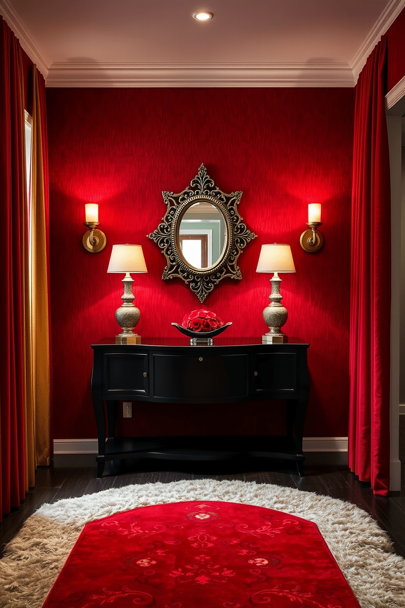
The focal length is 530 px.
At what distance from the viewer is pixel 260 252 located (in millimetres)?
3863

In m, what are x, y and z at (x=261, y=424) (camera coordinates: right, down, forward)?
(0.44, 0.91, 4.00)

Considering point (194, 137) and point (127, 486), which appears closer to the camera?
point (127, 486)

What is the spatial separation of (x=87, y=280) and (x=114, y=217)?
511 millimetres

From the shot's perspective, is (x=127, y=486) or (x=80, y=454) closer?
(x=127, y=486)

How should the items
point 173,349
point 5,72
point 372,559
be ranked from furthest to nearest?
point 173,349 → point 5,72 → point 372,559

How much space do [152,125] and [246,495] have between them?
8.70ft

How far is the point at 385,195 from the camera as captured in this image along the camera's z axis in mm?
3162

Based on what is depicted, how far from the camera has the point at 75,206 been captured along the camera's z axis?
397cm

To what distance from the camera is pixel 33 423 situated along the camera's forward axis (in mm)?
3412

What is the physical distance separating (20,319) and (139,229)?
1261 mm

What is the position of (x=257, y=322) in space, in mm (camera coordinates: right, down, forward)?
(414, 137, 3996)

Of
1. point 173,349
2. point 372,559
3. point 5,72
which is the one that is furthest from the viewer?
point 173,349

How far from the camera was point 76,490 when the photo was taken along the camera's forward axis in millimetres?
3271

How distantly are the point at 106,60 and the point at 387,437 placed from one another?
3.16 metres

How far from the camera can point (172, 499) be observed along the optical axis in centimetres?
310

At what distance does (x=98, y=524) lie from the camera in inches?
109

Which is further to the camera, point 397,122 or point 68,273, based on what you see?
point 68,273

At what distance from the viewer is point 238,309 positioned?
13.1 ft

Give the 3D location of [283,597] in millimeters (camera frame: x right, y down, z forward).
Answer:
(323, 1167, 2113)

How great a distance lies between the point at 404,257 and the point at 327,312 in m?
2.14

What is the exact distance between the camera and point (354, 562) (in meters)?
2.37

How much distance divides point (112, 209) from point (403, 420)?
3473 mm
